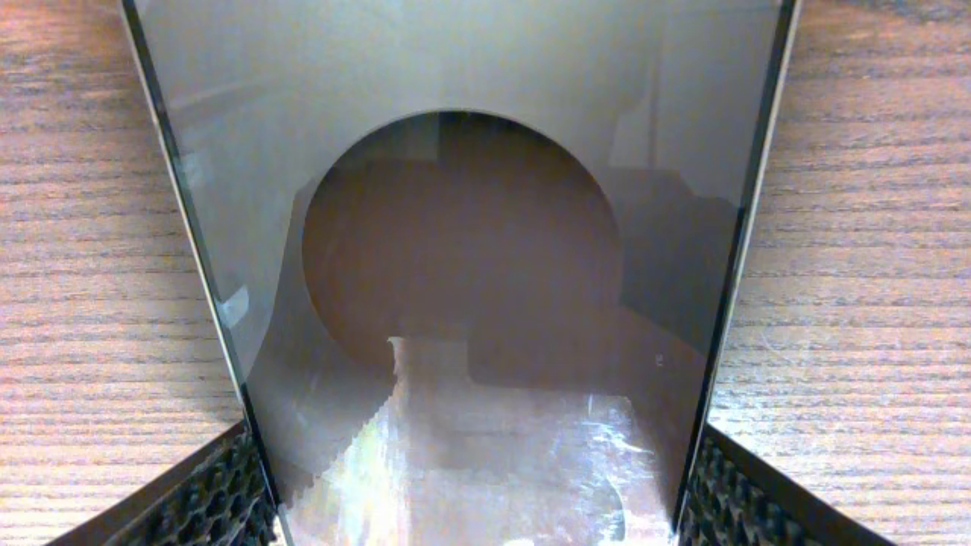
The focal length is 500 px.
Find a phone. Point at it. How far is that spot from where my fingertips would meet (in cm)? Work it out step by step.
Where the fingertips would meet: pixel (484, 448), depth ≈ 9.5 cm
Phone: pixel (466, 167), depth ≈ 6.6 cm
Forward = object depth - fingertip depth = 6.6 - 9.5 = -2.9 cm
Right of the fingertips ≈ -0.2 cm
Down from the fingertips ≈ -4.8 cm
Straight-line distance = √(forward² + right² + down²) = √((-2.9)² + (-0.2)² + (-4.8)²) = 5.6 cm
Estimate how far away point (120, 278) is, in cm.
8.3
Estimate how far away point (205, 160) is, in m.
0.07
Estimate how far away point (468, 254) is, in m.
0.07
